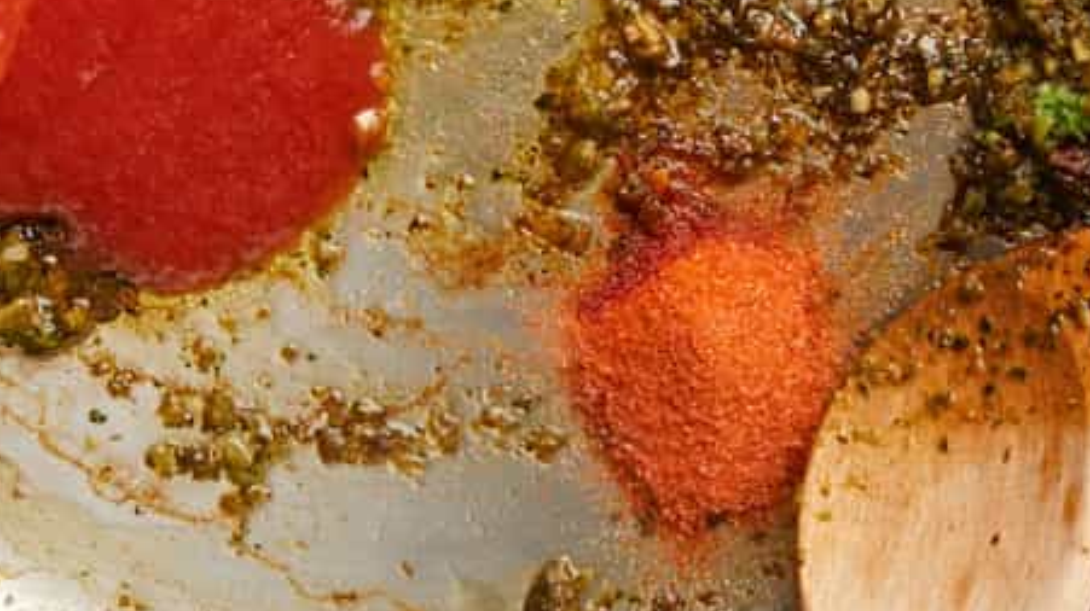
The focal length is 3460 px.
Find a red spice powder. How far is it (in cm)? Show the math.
Position in the image: (706, 368)
Edges: (682, 534), (728, 223)
Size in the image = √((728 − 682)² + (534 − 223)²) = 314 px
Actual size ≈ 5.0 cm
Depth = focal length × actual size ÷ size in the image = 3460 × 5.0 ÷ 314 = 55.1 cm
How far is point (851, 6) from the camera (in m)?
0.549
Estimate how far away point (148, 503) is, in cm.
56.0
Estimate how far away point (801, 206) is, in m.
0.552
